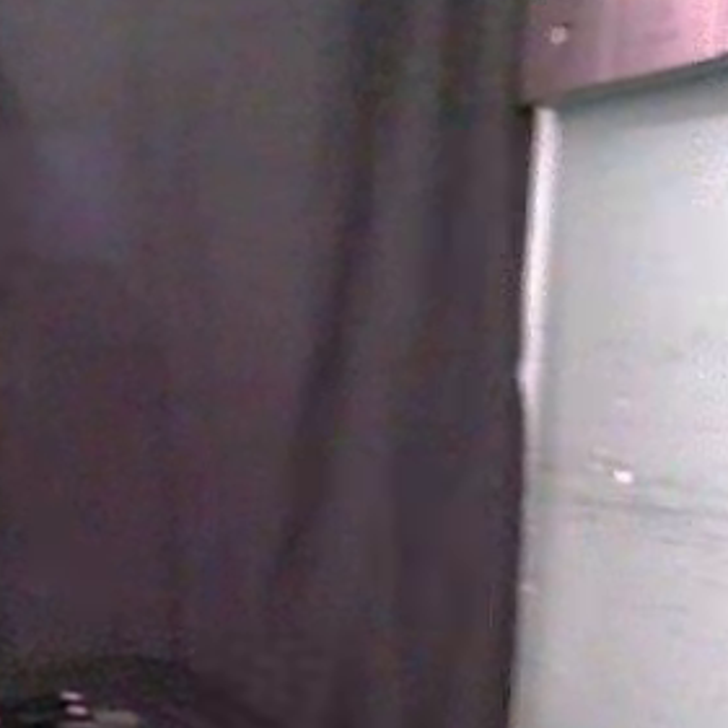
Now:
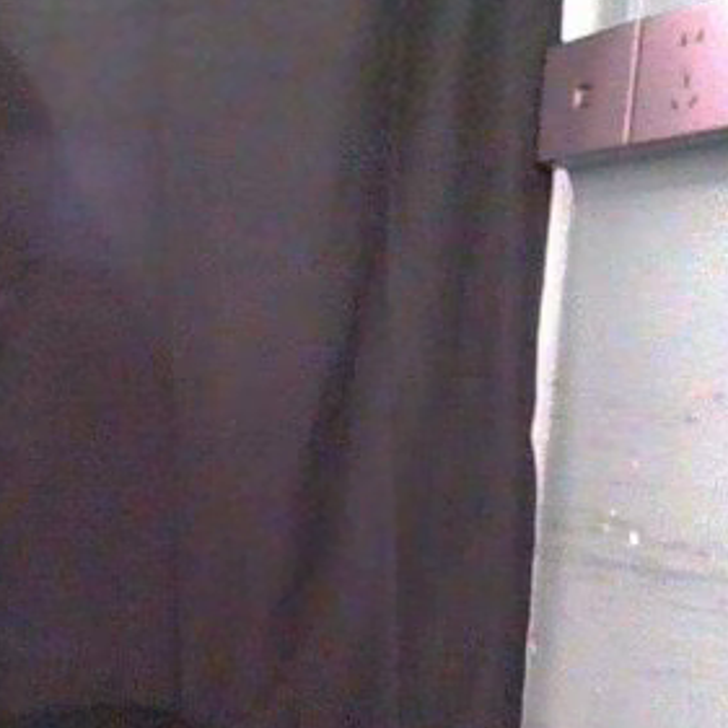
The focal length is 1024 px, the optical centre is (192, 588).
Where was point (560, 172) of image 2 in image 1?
[543, 112]
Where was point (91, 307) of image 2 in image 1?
[84, 266]
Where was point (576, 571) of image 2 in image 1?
[567, 510]
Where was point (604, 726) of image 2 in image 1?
[600, 663]
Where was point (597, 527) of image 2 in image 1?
[586, 466]
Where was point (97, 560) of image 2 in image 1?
[99, 516]
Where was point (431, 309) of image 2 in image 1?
[419, 256]
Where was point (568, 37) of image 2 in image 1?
out of view
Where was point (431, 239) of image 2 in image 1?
[417, 186]
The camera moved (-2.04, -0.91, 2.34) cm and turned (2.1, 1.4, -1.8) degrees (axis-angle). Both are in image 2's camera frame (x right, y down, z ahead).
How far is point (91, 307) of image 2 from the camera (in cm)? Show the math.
In image 1: (84, 266)
Lens distortion: small
Corrected for the turn = (84, 266) rotated by (-2.1, -1.4, 1.8) degrees = (69, 302)
Shift in x = 69 - 91 = -22 px
Pixels from centre = 69 - 192 = -123 px
Depth = (focal length * move right - pixels from centre * move ahead) / shift = (1024 * (-2.04) - (-123) * 2.34) / (-22) = (-2088.96 - (-287.82)) / (-22) = -1801.14 / (-22) = 81.9 cm
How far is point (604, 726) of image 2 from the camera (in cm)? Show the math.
In image 1: (600, 663)
Lens distortion: small
Corrected for the turn = (600, 663) rotated by (-2.1, -1.4, 1.8) degrees = (570, 712)
Shift in x = 570 - 604 = -34 px
Pixels from centre = 570 - 192 = 378 px
Depth = (focal length * move right - pixels from centre * move ahead) / shift = (1024 * (-2.04) - 378 * 2.34) / (-34) = (-2088.96 - 884.52) / (-34) = -2973.48 / (-34) = 87.5 cm
